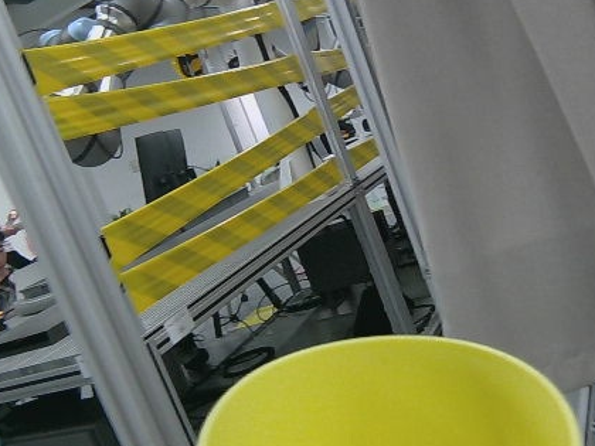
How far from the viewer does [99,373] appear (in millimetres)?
460

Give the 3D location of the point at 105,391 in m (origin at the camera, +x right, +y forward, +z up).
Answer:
(-0.131, 0.463, -0.115)

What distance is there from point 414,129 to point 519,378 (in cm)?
80.1

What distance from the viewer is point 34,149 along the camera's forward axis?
43.0 centimetres

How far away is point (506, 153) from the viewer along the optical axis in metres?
0.92

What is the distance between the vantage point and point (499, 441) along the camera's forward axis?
0.521 feet

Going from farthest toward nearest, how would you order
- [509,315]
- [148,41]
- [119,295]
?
[148,41]
[509,315]
[119,295]

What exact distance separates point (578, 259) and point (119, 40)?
112.6cm

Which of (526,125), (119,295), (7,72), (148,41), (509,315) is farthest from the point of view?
(148,41)

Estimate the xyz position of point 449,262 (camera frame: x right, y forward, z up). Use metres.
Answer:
(0.223, 0.950, -0.058)

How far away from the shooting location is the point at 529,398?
147 mm

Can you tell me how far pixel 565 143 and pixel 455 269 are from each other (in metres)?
0.24

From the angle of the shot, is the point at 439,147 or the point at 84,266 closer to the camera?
the point at 84,266

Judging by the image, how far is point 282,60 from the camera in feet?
7.17

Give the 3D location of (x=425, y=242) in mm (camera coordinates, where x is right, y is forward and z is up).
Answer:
(188, 954, -29)

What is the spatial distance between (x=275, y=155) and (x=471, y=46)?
1133 mm

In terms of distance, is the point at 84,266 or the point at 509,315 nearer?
the point at 84,266

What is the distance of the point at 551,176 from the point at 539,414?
81.6cm

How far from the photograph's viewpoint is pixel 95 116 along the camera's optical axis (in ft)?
4.66

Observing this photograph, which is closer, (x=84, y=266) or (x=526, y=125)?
(x=84, y=266)

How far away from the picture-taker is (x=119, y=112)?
1.48 metres

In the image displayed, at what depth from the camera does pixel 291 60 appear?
7.332 feet

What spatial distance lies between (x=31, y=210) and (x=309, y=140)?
5.862ft
